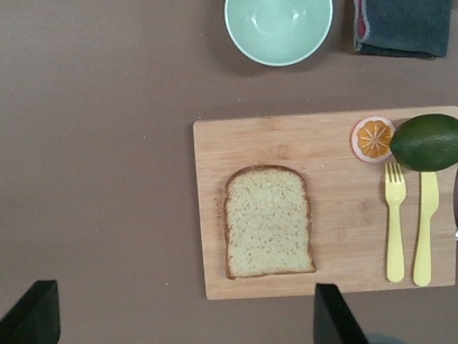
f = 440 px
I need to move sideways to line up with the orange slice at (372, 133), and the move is 20.2 centimeters right.
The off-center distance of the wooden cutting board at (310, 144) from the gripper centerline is 12.8 centimeters right.
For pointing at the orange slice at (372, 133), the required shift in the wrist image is up.
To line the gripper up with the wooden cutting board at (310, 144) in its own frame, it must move 0.5 centimeters up.
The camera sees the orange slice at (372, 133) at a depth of 53.4 centimeters.
